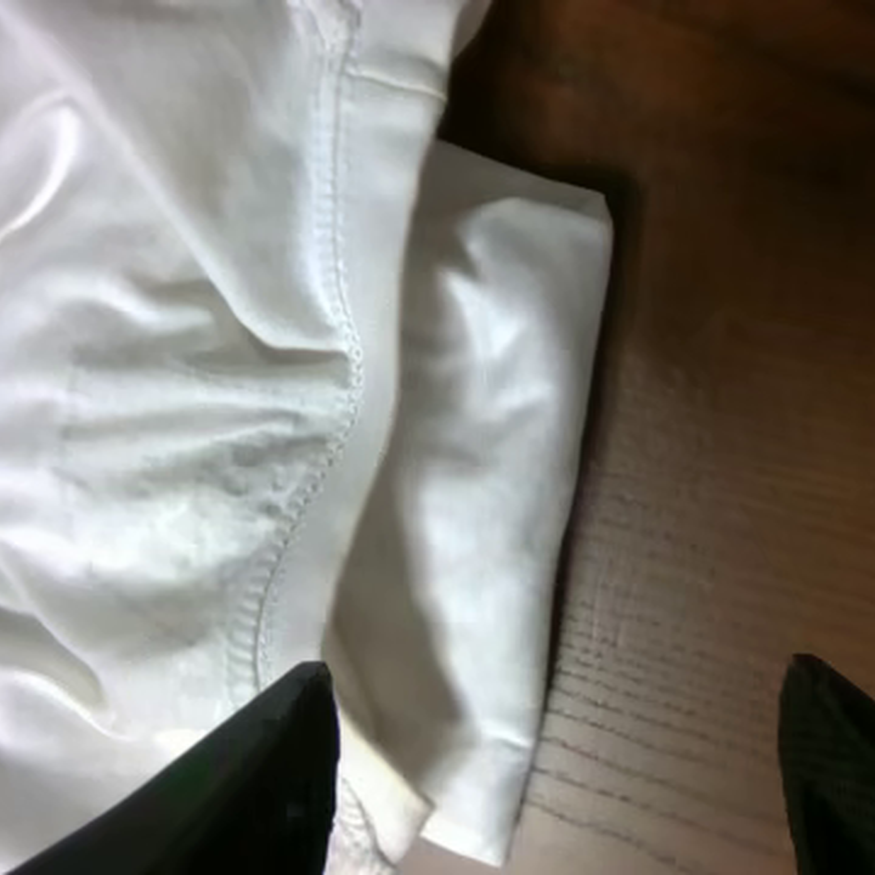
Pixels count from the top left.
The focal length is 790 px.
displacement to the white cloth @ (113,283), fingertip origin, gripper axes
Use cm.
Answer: left 10.1, then up 2.8, then forward 10.4
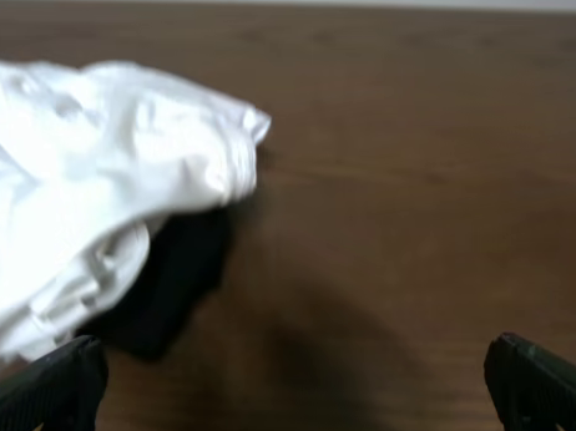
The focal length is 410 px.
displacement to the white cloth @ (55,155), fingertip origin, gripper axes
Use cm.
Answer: left 13.0, then up 0.5, then forward 13.7
